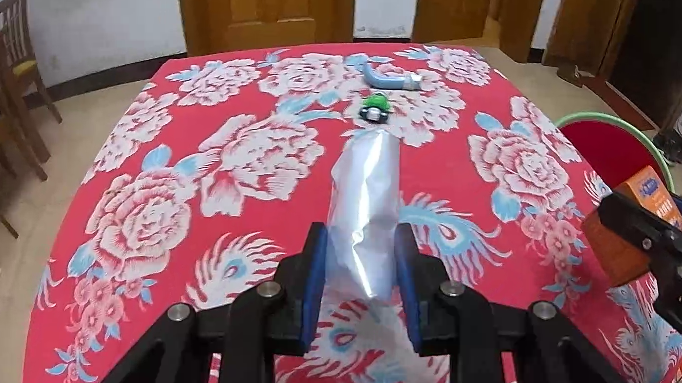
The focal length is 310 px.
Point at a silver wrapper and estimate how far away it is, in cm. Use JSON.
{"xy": [365, 191], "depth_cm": 11.2}
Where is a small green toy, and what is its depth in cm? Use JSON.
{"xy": [373, 111], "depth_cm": 30.2}
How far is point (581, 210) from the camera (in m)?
0.229
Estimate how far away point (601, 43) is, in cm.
189.0
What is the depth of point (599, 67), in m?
2.043
